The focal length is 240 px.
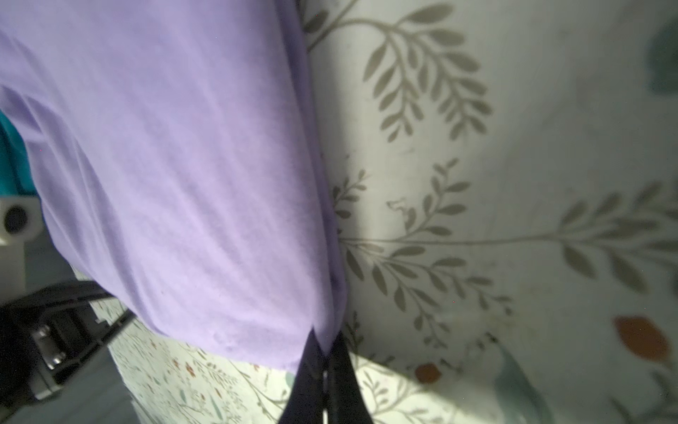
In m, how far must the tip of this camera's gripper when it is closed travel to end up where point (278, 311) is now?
0.022

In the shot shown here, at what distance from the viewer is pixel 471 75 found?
49 mm

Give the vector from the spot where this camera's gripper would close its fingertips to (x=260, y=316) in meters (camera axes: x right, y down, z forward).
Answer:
(-0.029, -0.005, 0.011)

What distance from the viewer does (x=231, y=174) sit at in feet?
0.246

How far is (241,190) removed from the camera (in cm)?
7.8

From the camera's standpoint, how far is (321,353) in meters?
0.078

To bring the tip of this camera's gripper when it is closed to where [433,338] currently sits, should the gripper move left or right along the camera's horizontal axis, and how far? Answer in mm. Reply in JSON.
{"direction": "right", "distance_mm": 33}

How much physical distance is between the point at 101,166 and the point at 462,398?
0.171 meters

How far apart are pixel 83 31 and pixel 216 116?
0.064 m

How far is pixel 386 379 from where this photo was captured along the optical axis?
8.9cm

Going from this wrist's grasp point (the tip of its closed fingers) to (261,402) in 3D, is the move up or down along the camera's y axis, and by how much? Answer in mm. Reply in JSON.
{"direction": "down", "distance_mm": 71}

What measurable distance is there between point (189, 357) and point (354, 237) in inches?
8.74

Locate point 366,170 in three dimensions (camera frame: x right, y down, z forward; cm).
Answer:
(1.1, -1.0, 6.8)

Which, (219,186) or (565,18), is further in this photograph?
(219,186)

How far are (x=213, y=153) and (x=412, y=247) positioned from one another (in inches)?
2.55

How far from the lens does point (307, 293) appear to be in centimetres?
8.7

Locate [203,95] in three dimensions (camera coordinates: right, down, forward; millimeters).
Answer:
(-35, -29, 67)

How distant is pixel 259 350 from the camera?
0.394 feet

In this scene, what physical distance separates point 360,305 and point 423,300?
0.023 m

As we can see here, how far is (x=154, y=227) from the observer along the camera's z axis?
0.107 metres

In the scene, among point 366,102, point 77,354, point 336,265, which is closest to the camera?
point 366,102

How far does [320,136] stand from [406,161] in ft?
0.087

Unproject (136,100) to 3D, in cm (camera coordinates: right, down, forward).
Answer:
(-6.5, -3.4, 8.0)

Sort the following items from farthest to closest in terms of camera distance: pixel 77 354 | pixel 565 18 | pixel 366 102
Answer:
1. pixel 77 354
2. pixel 366 102
3. pixel 565 18

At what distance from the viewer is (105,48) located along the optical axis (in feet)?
0.259

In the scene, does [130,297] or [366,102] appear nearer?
[366,102]

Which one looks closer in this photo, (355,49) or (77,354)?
(355,49)
